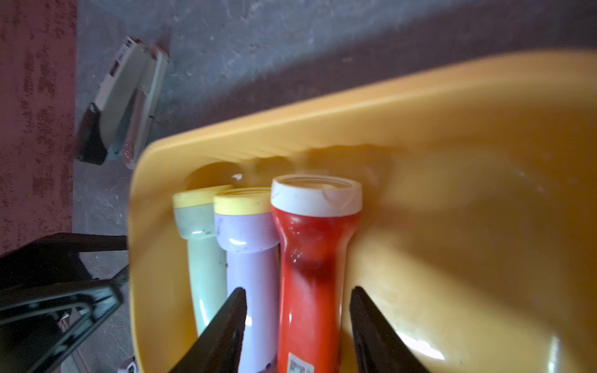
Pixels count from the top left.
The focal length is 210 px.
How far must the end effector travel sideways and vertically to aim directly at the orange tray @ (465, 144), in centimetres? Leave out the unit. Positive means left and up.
(-7.7, 6.0)
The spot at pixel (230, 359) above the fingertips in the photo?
No.
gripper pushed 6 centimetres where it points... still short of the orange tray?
No.
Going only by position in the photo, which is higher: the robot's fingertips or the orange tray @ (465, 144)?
The orange tray @ (465, 144).
